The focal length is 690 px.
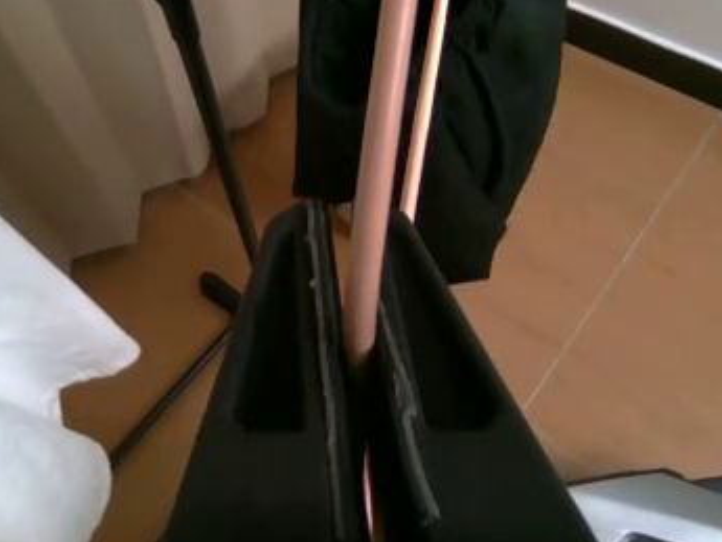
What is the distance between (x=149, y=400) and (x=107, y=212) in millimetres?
350

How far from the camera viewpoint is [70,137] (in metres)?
1.018

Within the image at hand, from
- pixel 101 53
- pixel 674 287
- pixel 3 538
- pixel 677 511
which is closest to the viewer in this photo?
pixel 3 538

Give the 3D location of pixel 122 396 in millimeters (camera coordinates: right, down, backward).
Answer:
(-431, 225, -1204)

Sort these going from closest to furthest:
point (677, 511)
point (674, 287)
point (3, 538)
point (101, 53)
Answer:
1. point (3, 538)
2. point (677, 511)
3. point (101, 53)
4. point (674, 287)

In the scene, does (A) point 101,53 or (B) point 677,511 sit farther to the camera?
(A) point 101,53

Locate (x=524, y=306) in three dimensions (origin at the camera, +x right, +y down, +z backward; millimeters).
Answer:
(291, 62, -1290)

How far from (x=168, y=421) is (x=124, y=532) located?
7.53 inches

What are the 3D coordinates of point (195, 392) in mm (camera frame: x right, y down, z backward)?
(-295, 214, -1202)

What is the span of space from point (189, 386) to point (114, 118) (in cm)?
50.0

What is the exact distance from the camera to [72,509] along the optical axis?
28.13 inches

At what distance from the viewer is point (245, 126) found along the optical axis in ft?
4.973

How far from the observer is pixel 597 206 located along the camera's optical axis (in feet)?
4.596

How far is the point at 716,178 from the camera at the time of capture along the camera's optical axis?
1.431m

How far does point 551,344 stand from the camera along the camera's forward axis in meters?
1.251

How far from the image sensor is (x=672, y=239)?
1.362m

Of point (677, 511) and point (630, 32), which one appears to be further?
point (630, 32)

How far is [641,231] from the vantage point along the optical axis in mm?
1369

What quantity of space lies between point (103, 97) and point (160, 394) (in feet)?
1.749

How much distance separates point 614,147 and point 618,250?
0.251 m

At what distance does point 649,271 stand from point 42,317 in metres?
1.070

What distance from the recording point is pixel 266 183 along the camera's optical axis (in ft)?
4.723

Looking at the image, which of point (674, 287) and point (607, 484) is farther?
point (674, 287)
